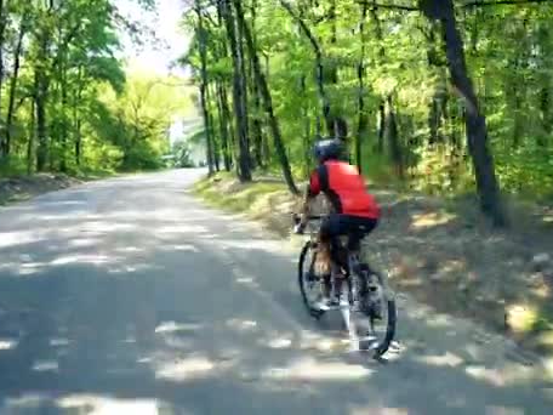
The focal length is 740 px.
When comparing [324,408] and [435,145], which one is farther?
[435,145]

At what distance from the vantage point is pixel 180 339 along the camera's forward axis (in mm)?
7165

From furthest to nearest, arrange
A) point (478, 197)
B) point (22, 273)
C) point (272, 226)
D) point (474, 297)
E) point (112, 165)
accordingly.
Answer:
point (112, 165)
point (272, 226)
point (478, 197)
point (22, 273)
point (474, 297)

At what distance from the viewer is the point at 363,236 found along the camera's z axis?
6999 mm

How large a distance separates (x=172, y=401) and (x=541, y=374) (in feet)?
9.89

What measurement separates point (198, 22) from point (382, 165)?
15.2 m

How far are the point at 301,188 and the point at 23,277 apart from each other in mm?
12736

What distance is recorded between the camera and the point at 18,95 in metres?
46.5

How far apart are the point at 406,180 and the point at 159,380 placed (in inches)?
626

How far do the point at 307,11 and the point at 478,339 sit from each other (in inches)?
581

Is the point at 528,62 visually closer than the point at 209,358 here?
No

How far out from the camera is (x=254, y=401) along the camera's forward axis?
5427mm

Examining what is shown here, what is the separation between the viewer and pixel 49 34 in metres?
41.7

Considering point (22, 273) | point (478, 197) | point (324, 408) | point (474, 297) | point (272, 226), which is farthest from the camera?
point (272, 226)

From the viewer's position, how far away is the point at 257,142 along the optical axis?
134ft

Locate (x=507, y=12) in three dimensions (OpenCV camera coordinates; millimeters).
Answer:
(4214, -3553, 13661)

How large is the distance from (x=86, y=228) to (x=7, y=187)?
15370 millimetres

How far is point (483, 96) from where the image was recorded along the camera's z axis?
59.5ft

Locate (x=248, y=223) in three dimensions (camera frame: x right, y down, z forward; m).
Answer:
(-0.71, 0.41, 18.33)

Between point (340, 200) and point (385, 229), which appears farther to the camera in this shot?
point (385, 229)

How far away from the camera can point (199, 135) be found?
2282 inches

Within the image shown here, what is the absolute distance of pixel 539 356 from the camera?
6.69m

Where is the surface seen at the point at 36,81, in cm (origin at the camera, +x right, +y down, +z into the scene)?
(-1429, -749, 4374)
